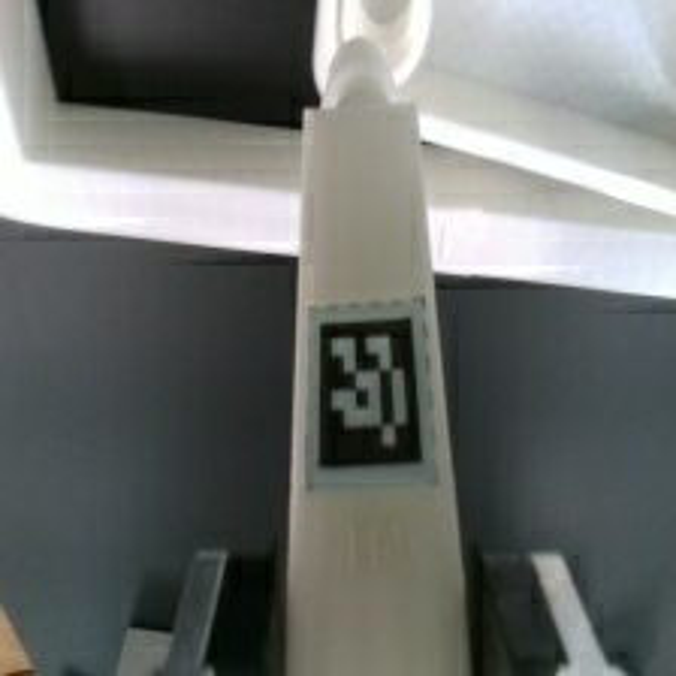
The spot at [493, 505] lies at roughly 33.9 centimeters from the camera.
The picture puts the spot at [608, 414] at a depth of 29.7 centimeters.
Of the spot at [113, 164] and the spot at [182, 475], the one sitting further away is the spot at [182, 475].
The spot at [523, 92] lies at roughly 21.5 centimeters from the camera.
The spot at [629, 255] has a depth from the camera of 21.0 centimeters.
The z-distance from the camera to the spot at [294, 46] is 21.5 centimeters.
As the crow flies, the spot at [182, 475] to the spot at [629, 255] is 28.5 centimeters.
